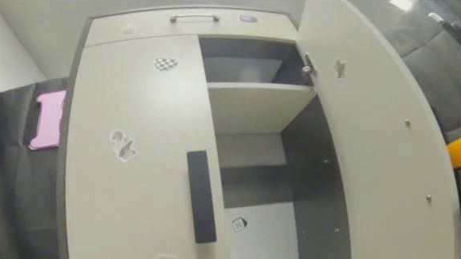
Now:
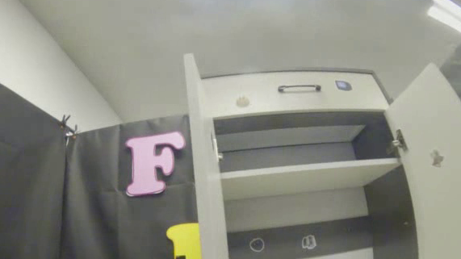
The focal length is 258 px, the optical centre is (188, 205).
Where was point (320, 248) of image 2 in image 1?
[227, 199]
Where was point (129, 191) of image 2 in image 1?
[32, 145]
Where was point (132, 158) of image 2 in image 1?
[40, 112]
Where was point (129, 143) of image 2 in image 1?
[40, 98]
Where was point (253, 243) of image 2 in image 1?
hidden
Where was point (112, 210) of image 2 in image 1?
[13, 164]
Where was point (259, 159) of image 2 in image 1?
hidden
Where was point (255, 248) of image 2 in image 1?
hidden
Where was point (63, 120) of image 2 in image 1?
out of view
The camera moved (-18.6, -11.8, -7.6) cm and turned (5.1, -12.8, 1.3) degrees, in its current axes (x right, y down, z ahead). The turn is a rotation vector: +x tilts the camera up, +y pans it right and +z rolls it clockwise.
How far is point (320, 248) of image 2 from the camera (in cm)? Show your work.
Match in image 1: (227, 199)
Lens distortion: too large to triangulate
Depth ≈ 74.6 cm
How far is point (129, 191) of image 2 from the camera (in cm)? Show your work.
Match in image 1: (32, 145)
Lens distortion: too large to triangulate
Depth ≈ 114.9 cm
